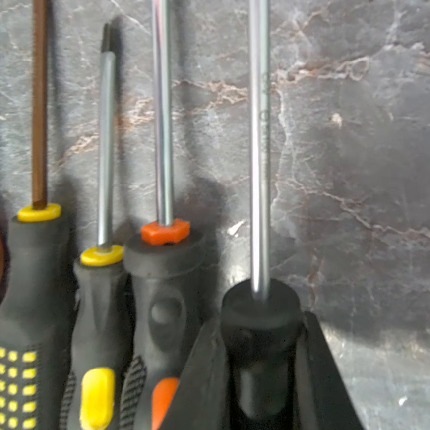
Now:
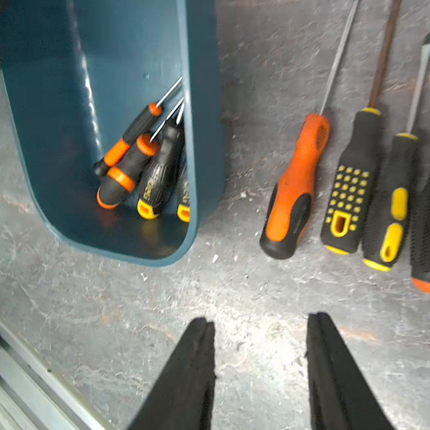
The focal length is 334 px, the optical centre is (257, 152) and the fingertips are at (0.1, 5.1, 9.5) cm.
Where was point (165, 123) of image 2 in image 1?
out of view
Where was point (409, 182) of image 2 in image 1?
[119, 344]
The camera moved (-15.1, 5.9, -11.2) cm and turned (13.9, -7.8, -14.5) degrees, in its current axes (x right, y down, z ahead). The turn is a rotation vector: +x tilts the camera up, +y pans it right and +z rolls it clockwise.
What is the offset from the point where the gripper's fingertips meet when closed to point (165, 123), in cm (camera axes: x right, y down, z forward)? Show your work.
Match in image 1: out of view, so can't triangulate
Depth ≈ 27.7 cm
Right of the camera = (x - centre x) × depth / focal length = (165 - 257) × 27.7 / 334 = -7.6 cm
Down from the camera = (y - centre y) × depth / focal length = (123 - 152) × 27.7 / 334 = -2.4 cm
Offset = (right, down, depth) - fingertips = (-7.6, -2.4, 27.7) - (0.1, 5.1, 9.5) = (-7.7, -7.5, 18.2) cm
Between the fingers? no
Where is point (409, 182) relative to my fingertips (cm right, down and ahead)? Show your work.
Match in image 1: (119, 344)
Lens distortion: small
Corrected for the turn = (119, 344) rotated by (-13.9, 7.8, 14.5) degrees = (92, 410)
Parallax in x = 92 - 409 = -317 px
Pixels from centre = 92 - 257 = -165 px
Depth = (focal length × move right - pixels from centre × move ahead) / parallax = (334 × (-15.1) - (-165) × (-11.2)) / (-317) = (-5043.4 - 1848) / (-317) = -6891.4 / (-317) = 21.7 cm
Right of the camera ≈ 10.0 cm
Down from the camera ≈ 1.8 cm
Offset = (right, down, depth) - fingertips = (10.0, 1.8, 21.7) - (0.1, 5.1, 9.5) = (9.9, -3.3, 12.2) cm
Between the fingers? no
